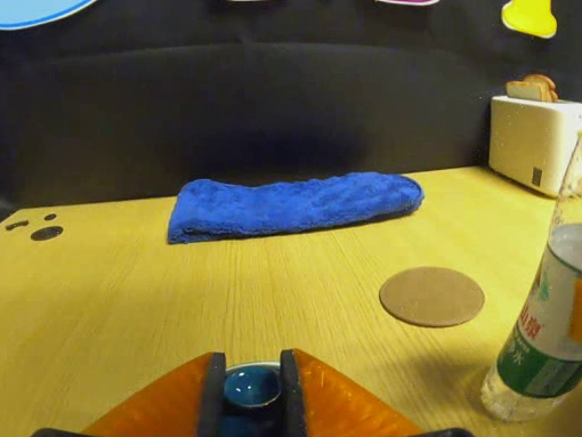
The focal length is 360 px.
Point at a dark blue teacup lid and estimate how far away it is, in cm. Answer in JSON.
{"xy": [252, 390], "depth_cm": 11.7}
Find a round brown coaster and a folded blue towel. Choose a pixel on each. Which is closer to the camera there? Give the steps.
Round brown coaster: pixel (431, 297), depth ≈ 27.1 cm
Folded blue towel: pixel (296, 205), depth ≈ 49.4 cm
Comparison: 27.1 < 49.4
Closer: round brown coaster
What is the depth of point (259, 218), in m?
0.46
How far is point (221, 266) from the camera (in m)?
0.38
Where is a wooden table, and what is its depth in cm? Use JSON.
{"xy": [62, 320], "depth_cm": 28.8}
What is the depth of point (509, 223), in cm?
37.9
